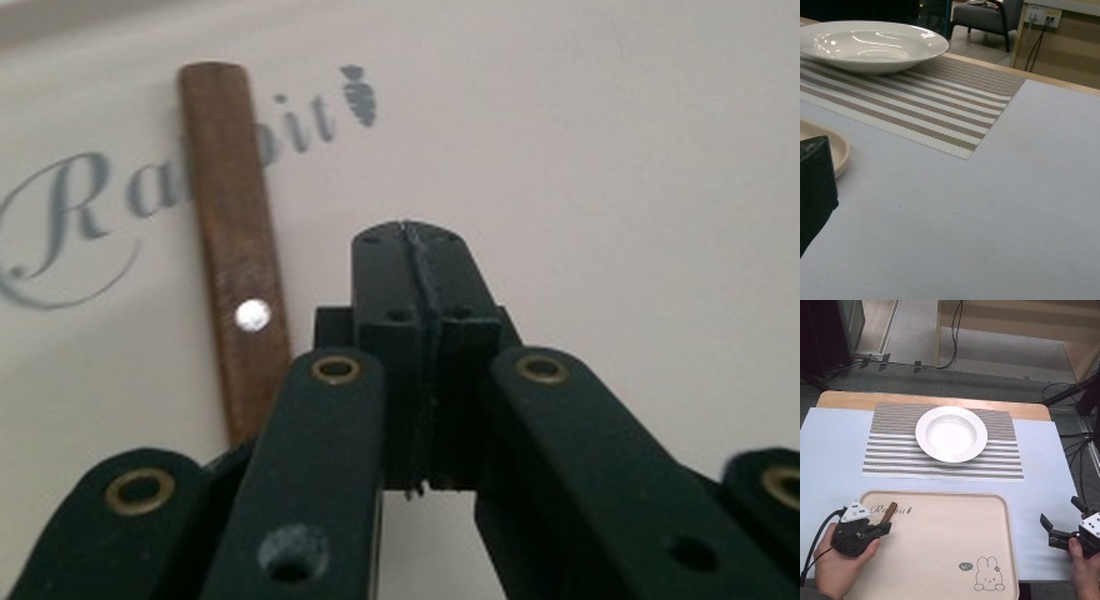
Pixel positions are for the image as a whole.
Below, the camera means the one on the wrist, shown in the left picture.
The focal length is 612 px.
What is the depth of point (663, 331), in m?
0.154
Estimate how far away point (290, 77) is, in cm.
15.7
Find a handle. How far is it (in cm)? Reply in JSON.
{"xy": [228, 259], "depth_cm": 12.5}
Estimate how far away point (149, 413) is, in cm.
11.5
